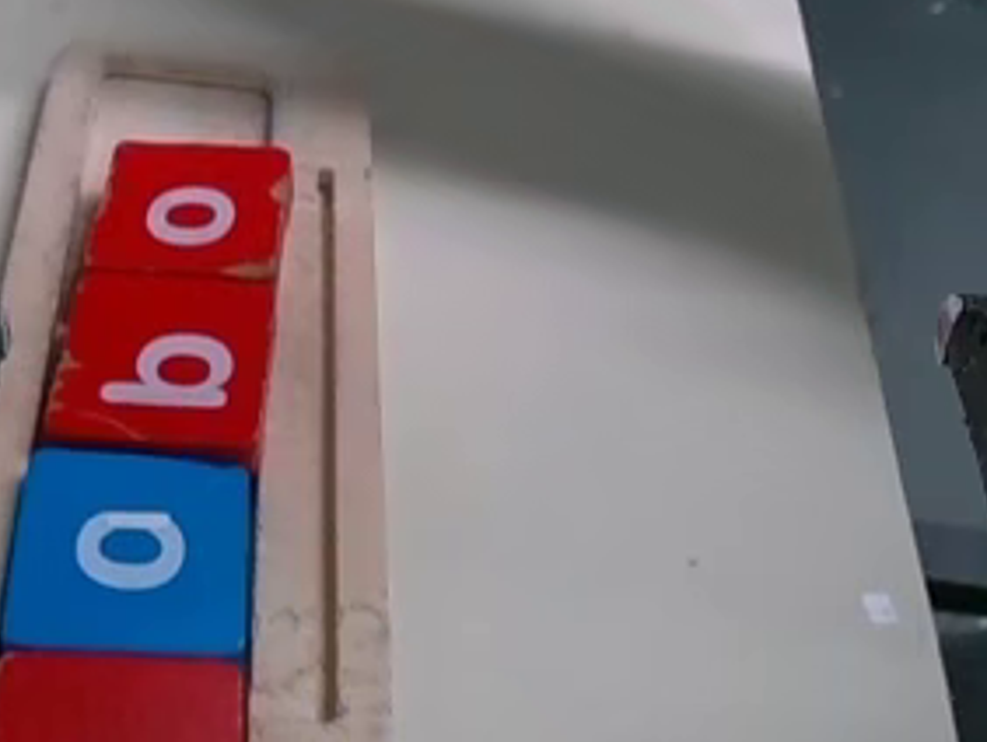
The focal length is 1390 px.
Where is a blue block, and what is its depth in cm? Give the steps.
Location: (127, 561)
Opposite edges: (12, 547), (250, 559)
Apparent size = √((250 - 12)² + (559 - 547)²) = 238 px
True size ≈ 3.1 cm
Depth = focal length · true size / apparent size = 1390 · 3.1 / 238 = 18.1 cm
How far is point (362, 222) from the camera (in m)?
0.25
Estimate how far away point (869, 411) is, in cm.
24.3
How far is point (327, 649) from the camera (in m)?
0.18
